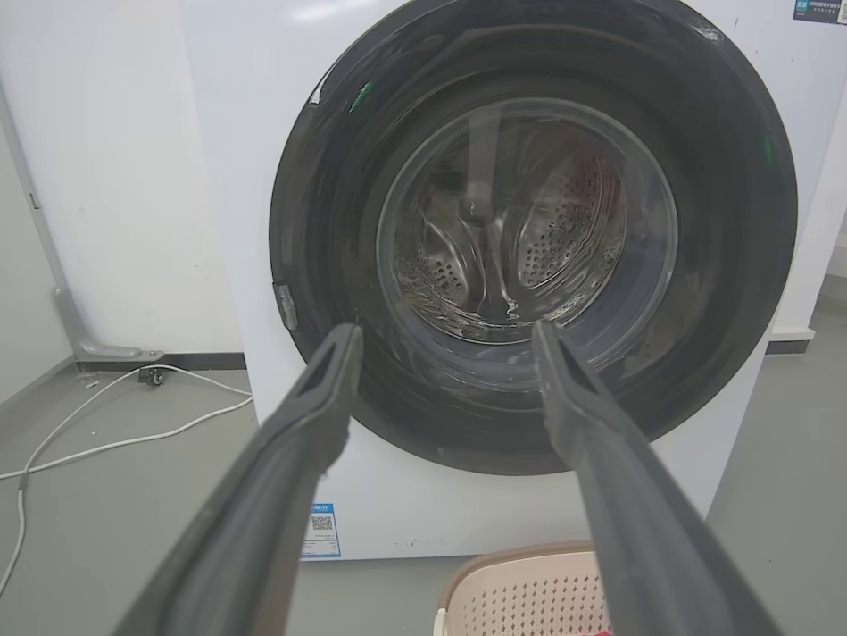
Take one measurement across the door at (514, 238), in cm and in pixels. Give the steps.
True span ~ 48.8 cm
Opposite edges: (269, 238), (793, 238)
Span in pixels = 793 - 269 = 524 px
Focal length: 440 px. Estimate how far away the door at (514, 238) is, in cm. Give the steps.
Distance = focal length * true span / span in pixels = 440 * 48.8 / 524 = 41.0 cm
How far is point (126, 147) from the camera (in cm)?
91.9
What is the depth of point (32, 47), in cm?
82.3
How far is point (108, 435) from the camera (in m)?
0.933
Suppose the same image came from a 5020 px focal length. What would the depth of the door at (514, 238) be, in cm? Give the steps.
Distance = focal length * true span / span in pixels = 5020 * 48.8 / 524 = 467.5 cm
